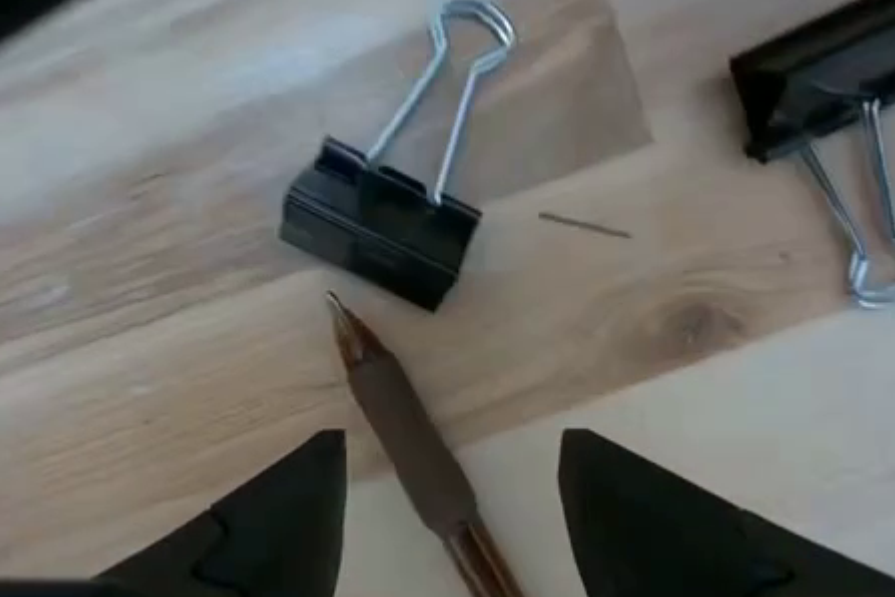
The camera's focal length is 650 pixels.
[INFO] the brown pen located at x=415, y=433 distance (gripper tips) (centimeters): 1.8
